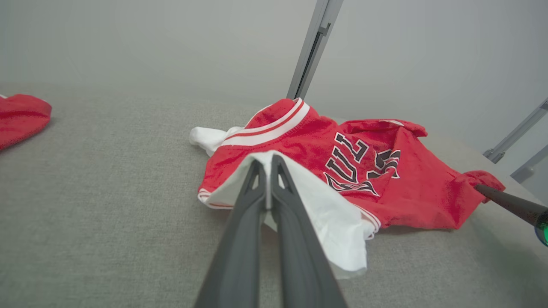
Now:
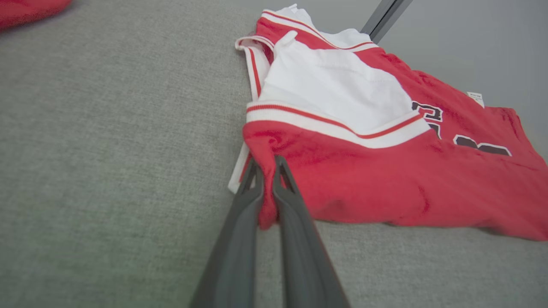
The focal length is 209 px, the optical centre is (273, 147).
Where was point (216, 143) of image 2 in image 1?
[143, 195]
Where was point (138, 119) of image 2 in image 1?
[92, 190]
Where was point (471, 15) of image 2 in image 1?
[366, 62]
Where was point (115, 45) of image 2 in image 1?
[79, 146]
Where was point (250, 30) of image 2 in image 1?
[178, 116]
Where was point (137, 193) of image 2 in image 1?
[90, 232]
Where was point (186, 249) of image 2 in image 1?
[119, 259]
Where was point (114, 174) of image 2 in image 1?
[76, 223]
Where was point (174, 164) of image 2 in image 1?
[114, 212]
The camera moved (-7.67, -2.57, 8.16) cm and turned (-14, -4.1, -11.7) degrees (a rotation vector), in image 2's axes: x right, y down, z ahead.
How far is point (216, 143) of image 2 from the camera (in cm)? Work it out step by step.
Match in image 1: (143, 195)
Lens distortion: small
Corrected for the turn = (143, 195) rotated by (14, 4.1, 11.7) degrees = (163, 118)
Parallax in x = 163 - 216 = -53 px
Pixels from centre = 163 - 273 = -110 px
Depth = (focal length · move right - pixels from centre · move ahead) / parallax = (209 · (-7.67) - (-110) · 8.16) / (-53) = (-1603.03 - (-897.6)) / (-53) = -705.43 / (-53) = 13.3 cm
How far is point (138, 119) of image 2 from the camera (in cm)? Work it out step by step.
Match in image 1: (92, 190)
Lens distortion: too large to triangulate
Depth ≈ 11.8 cm
